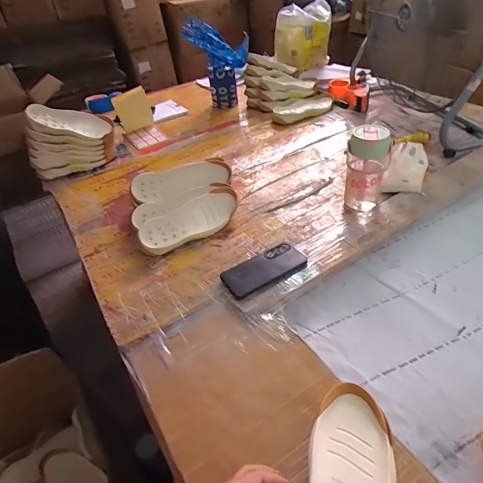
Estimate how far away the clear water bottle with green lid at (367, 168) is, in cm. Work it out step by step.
Opposite edges: (370, 124), (363, 212)
True span ≈ 20.0 cm
Span in pixels = √((370 - 363)² + (212 - 124)²) = 88 px
Focal length ≈ 350 px
Depth = focal length × true span / span in pixels = 350 × 20.0 / 88 = 79.5 cm
